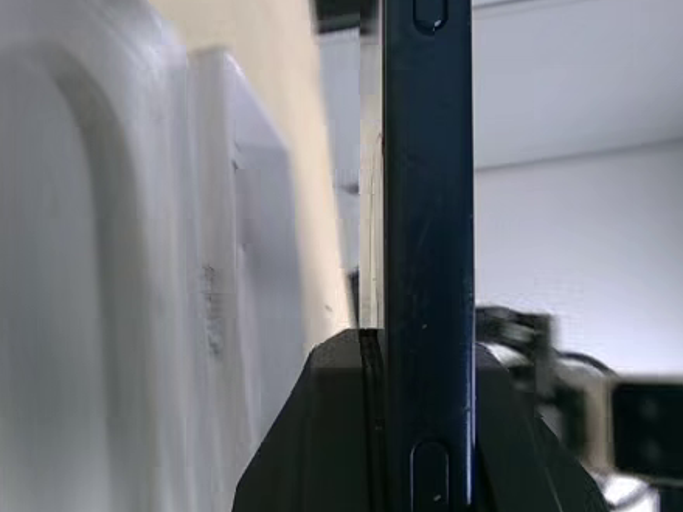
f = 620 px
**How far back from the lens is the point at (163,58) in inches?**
8 inches

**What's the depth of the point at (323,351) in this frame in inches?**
3 inches

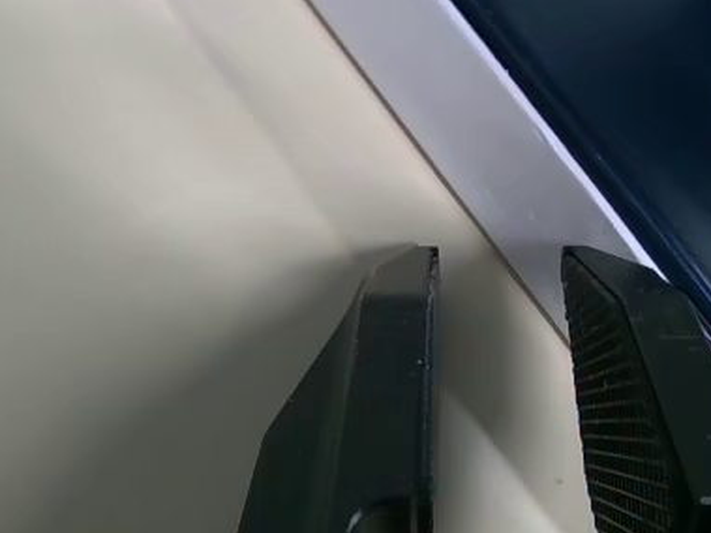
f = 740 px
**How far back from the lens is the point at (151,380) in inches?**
3 inches

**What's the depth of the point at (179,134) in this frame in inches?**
4 inches

